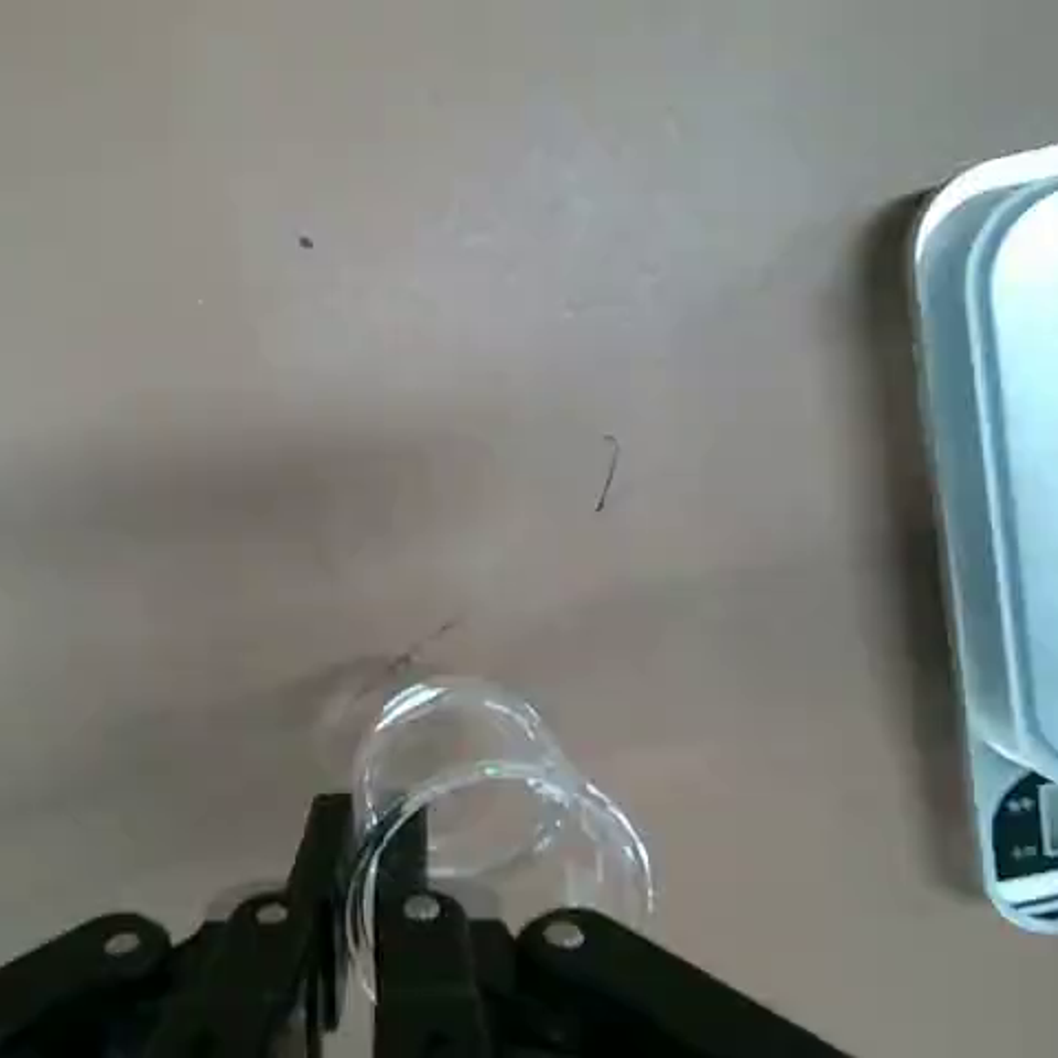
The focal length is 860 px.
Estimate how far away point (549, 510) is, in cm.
22.7
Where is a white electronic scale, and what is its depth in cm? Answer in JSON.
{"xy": [1030, 532], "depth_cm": 19.5}
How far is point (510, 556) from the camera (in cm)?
22.9
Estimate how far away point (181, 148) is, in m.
0.21
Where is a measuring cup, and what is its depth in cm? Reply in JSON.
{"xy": [474, 825], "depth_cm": 22.4}
